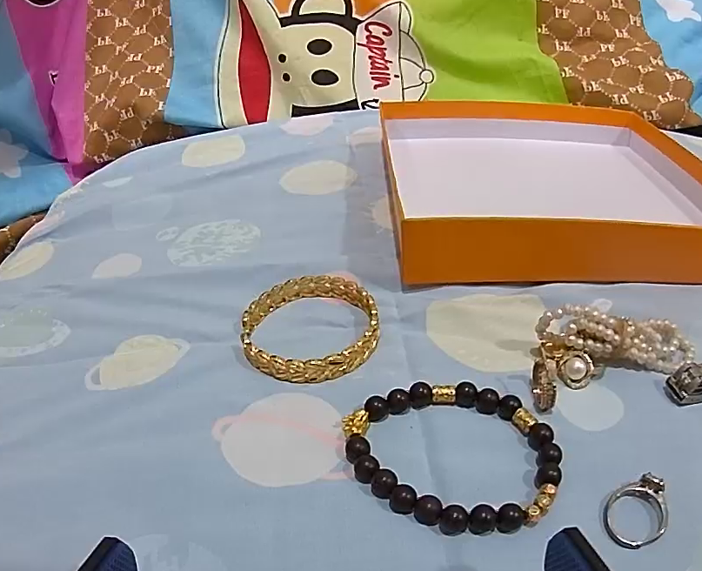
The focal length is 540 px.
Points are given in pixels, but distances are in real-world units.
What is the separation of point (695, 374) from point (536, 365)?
63mm

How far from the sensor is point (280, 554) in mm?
135

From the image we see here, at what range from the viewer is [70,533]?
14.2 centimetres

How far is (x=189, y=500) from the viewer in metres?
0.152

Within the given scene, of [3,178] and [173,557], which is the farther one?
[3,178]

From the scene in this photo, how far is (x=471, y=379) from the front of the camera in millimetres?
188

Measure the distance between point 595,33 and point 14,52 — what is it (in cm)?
64.9

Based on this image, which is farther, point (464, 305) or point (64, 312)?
point (64, 312)

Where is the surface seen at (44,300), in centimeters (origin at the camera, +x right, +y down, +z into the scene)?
(-16.8, 0.2, 26.1)

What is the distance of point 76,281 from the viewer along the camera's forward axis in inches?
10.72

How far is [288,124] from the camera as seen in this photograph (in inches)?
17.76

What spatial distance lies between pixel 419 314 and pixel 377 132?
0.236 meters

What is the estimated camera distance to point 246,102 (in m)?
0.518

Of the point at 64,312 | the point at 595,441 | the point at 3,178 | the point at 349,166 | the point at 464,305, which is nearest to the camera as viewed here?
the point at 595,441

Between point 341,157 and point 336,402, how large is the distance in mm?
232

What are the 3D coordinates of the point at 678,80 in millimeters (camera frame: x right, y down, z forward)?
(336, -230, 454)

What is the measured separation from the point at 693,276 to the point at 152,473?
255 mm

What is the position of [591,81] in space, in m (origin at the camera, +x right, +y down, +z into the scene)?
(0.243, -0.219, 0.486)

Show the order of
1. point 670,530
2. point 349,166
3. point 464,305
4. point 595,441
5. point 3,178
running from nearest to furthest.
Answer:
1. point 670,530
2. point 595,441
3. point 464,305
4. point 349,166
5. point 3,178

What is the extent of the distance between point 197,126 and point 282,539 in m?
0.466

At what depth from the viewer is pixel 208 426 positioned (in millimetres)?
179

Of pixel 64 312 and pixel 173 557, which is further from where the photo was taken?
pixel 64 312

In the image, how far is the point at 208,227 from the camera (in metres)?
0.306
